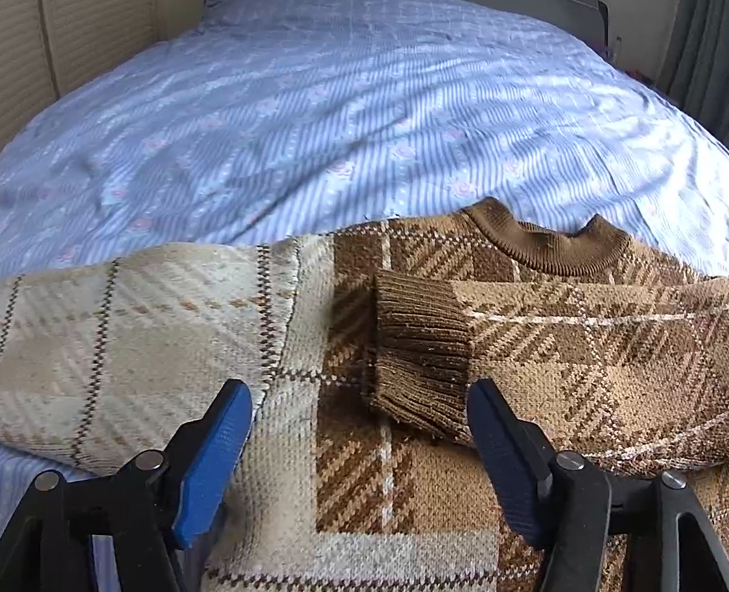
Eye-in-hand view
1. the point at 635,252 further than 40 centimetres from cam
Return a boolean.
false
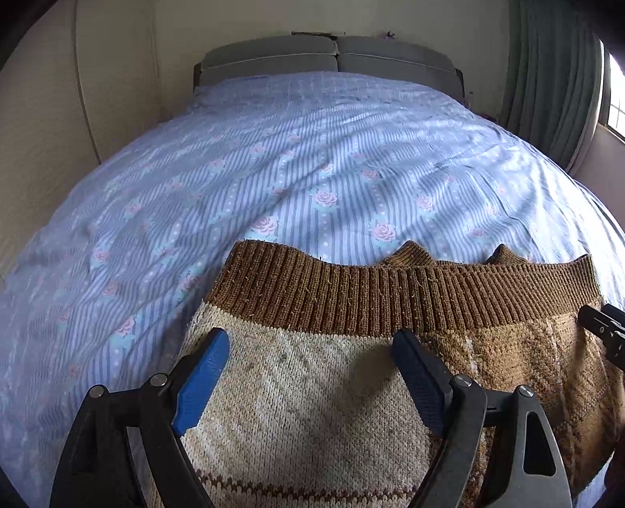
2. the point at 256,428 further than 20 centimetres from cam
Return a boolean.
false
